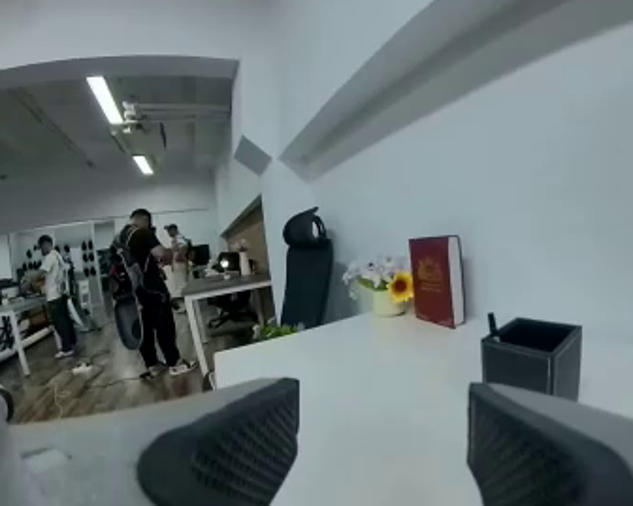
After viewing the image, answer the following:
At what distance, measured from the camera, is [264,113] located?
1.500 metres

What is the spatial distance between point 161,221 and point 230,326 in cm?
317.8

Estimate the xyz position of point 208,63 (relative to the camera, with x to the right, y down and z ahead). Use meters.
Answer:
(-0.702, -1.124, 1.535)

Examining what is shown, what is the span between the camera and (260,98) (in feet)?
4.895

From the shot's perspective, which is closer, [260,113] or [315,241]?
[315,241]

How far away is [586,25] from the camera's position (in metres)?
0.280

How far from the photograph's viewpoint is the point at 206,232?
6050 mm

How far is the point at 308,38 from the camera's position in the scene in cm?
102.4

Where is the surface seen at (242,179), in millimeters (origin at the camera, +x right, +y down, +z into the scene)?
(-812, -777, 3046)

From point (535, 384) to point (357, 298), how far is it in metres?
1.014

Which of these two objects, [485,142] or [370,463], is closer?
[370,463]

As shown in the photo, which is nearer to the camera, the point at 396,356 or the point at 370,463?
the point at 370,463

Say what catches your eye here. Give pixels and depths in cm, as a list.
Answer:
- small flower pot (383, 290): 79.0 cm
- pen holder (530, 358): 21.2 cm
- red book (436, 283): 64.2 cm

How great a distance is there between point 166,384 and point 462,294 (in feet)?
8.292

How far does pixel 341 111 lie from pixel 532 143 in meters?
0.732

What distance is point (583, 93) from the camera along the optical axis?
0.327 meters

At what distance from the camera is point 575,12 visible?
0.949 ft

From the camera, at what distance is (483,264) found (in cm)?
60.3
